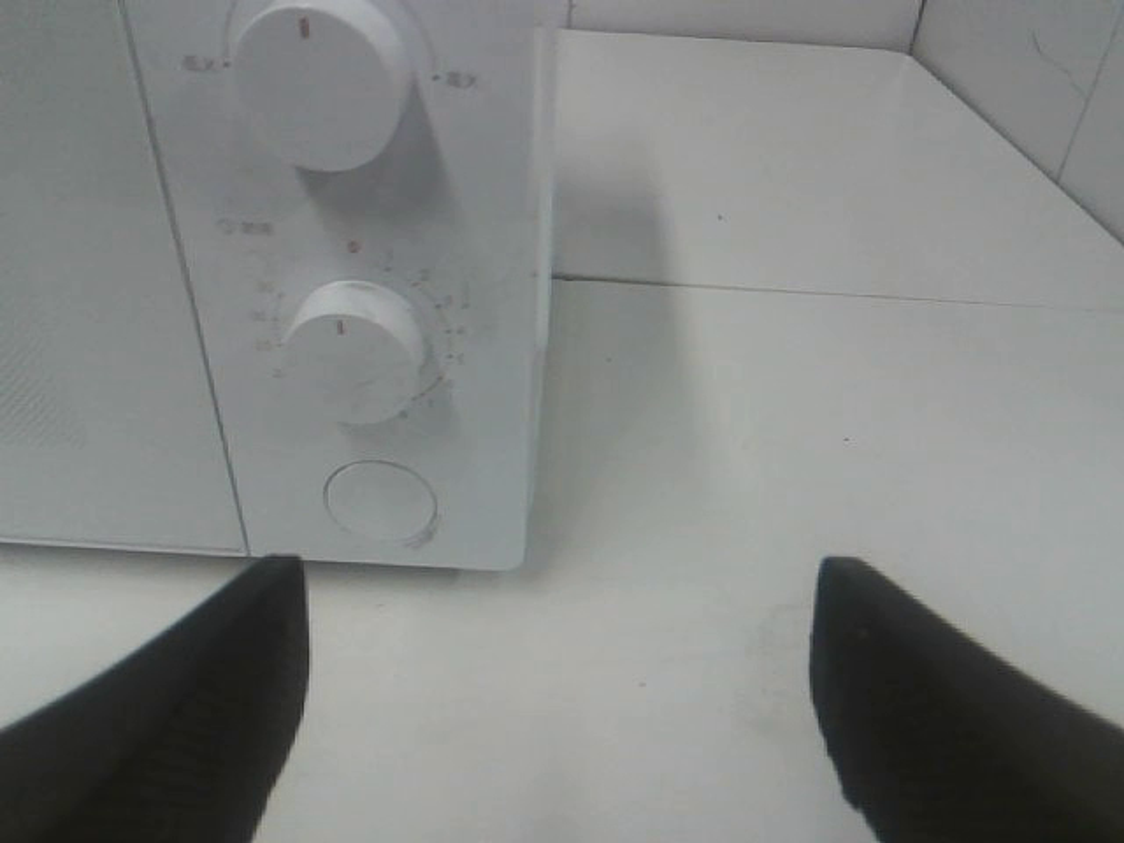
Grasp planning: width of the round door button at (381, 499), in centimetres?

That'd be about 3.5 centimetres.

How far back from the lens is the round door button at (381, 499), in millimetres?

280 millimetres.

